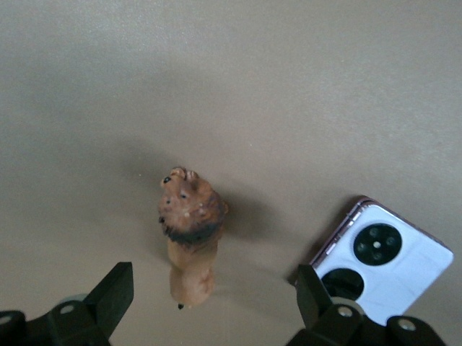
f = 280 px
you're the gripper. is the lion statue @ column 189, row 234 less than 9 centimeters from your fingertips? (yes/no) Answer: Yes.
